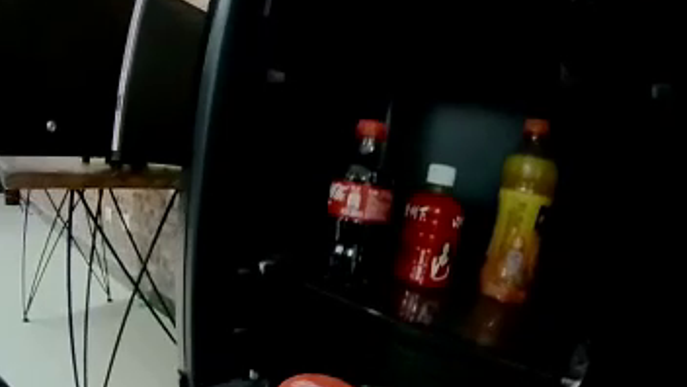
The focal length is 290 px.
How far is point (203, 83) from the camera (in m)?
0.226
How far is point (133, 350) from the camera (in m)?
1.068
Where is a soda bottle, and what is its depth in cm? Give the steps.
Position in the image: (360, 204)
Edge pixels: (360, 122), (360, 284)
Size in the image = 284 - 122 = 162 px
Actual size: about 15.7 cm
Distance from the camera = focal length * actual size / size in the image = 290 * 15.7 / 162 = 28.1 cm
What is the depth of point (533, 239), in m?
0.292
